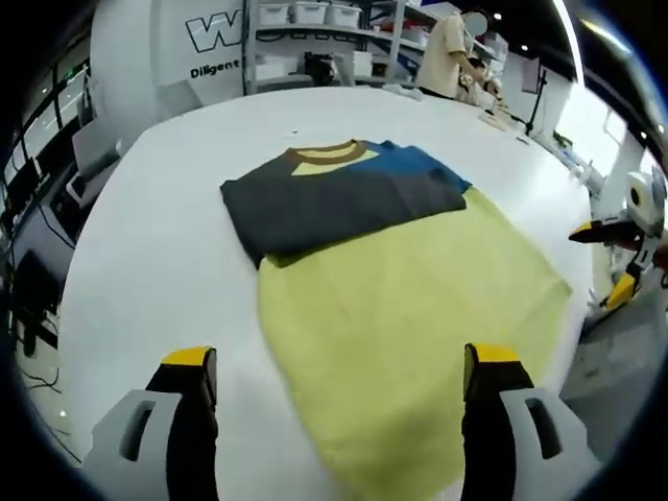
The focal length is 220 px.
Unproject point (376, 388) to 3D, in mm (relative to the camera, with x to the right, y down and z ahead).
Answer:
(26, 96, 130)

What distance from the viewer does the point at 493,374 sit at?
0.201ft

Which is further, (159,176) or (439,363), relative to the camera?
(159,176)

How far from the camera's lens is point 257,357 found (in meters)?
0.139

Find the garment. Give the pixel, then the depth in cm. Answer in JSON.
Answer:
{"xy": [360, 198], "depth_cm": 25.1}

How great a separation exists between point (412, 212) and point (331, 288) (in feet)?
0.452

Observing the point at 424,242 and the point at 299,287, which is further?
the point at 424,242

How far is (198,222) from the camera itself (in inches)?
8.60

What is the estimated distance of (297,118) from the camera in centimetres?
46.1

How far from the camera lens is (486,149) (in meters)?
0.493

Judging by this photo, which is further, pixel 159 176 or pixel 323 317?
pixel 159 176

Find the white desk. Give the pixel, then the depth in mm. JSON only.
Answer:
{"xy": [157, 261], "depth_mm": 179}

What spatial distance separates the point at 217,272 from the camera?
18.0 centimetres

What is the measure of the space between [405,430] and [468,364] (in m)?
0.076

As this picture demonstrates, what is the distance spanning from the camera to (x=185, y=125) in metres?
0.483

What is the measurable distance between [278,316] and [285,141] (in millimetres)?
327

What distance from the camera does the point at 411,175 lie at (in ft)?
0.985

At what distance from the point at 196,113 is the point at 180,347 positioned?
2.747 feet

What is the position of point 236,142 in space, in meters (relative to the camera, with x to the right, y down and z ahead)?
(-0.199, -0.211, 0.362)

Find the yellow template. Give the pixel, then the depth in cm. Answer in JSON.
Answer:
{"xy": [407, 324], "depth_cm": 16.4}
